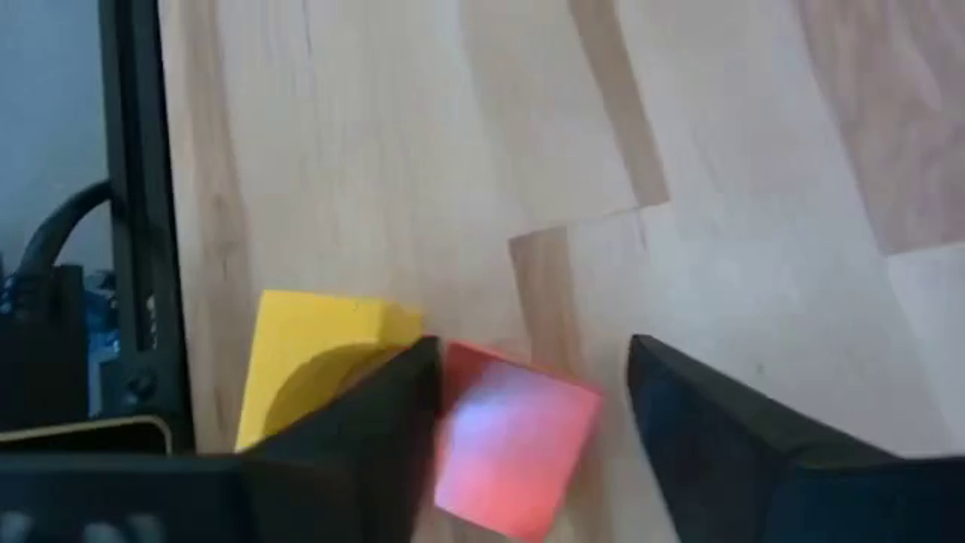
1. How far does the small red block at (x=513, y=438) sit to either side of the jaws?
0.6 cm to the left
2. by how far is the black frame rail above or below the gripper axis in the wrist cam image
1.7 cm up
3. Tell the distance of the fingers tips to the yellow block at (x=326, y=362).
4.6 cm
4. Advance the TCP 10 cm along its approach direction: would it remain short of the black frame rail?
no
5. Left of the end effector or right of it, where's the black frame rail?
left
